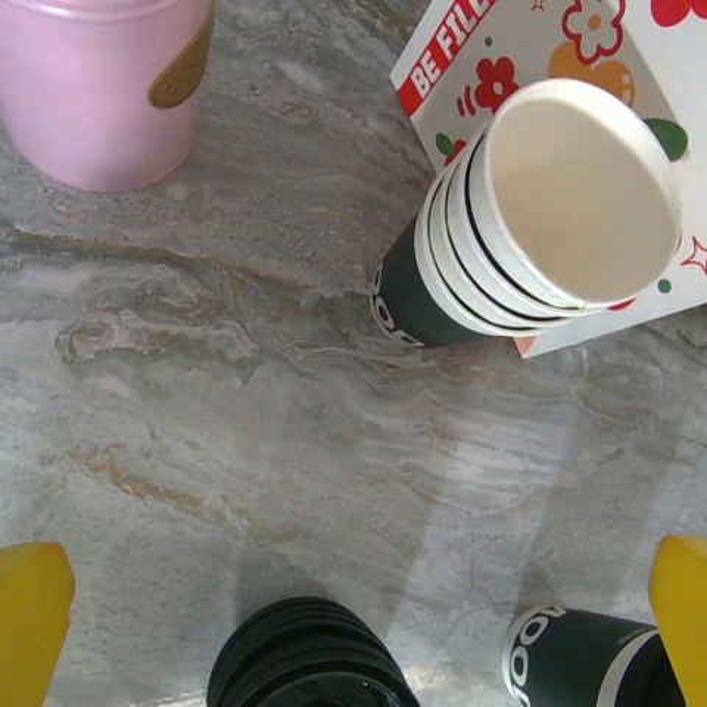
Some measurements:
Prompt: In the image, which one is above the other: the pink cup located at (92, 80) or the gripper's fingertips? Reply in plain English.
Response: The pink cup located at (92, 80) appears above the gripper's fingertips in the image.

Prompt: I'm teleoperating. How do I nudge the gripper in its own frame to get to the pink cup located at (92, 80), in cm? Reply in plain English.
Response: Reaching the pink cup located at (92, 80) means the fingers travel 10.4cm to the left, 7.2cm up and 18.0cm forward.

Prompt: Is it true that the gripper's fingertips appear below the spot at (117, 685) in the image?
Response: No.

